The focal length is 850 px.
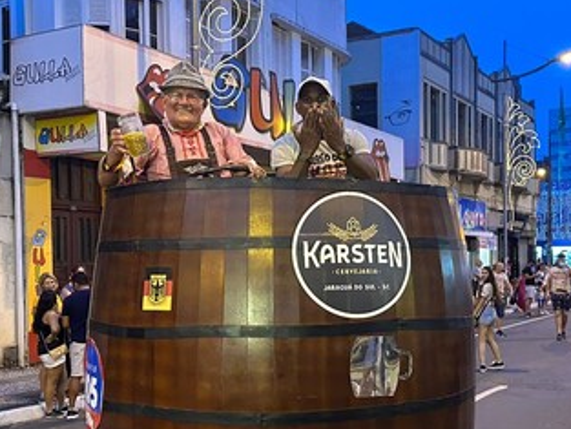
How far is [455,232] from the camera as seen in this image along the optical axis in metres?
3.39

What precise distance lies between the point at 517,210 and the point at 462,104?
33.0ft

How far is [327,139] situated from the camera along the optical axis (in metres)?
3.22

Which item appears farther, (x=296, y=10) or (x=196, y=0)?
(x=296, y=10)

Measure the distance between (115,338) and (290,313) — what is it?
685mm

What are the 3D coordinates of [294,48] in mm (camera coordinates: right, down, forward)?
(255, -4277, 22223)

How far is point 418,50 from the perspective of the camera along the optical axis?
101 ft

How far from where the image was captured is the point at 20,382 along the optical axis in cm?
1224

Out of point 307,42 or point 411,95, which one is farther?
point 411,95

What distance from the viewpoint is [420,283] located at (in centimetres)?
305

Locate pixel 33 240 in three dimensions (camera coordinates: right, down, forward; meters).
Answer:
(-4.20, 0.44, 14.44)

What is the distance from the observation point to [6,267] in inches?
551

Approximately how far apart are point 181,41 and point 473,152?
18.6m

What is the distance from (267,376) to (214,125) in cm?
147

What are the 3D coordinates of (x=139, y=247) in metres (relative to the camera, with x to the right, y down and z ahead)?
(-0.52, 0.12, 3.08)

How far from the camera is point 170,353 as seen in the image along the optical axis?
2.93 m

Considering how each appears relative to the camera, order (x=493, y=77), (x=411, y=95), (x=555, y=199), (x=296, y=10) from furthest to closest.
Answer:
1. (x=555, y=199)
2. (x=493, y=77)
3. (x=411, y=95)
4. (x=296, y=10)

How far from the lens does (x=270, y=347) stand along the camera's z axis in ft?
9.30

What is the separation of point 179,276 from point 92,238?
43.6 ft

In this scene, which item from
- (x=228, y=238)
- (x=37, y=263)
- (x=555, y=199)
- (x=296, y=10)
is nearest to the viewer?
(x=228, y=238)

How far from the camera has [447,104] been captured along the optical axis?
33403 mm

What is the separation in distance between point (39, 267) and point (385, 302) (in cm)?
1244

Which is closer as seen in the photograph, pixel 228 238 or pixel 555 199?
pixel 228 238
